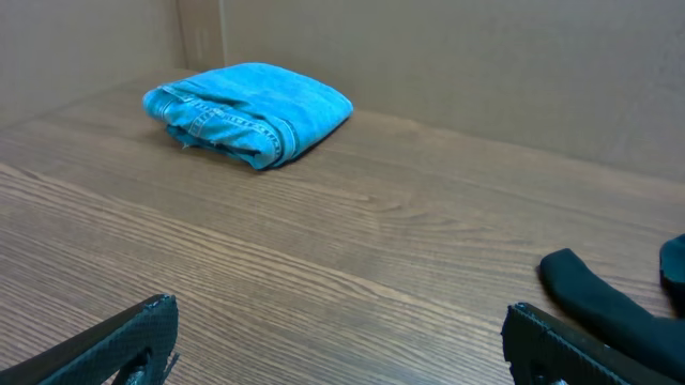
Please give the three-axis offset from the jaws to the dark fabric located at x=645, y=336.
A: 235 mm to the left, 145 mm up, 121 mm forward
B: 235 mm to the right, 145 mm up, 121 mm forward
C: 235 mm to the right, 145 mm down, 121 mm forward
D: 235 mm to the left, 145 mm down, 121 mm forward

C

What distance lies between the denim located at x=248, y=110 and the tips of the gripper?
A: 378 mm
B: 959 mm
C: 602 mm
D: 237 mm

A

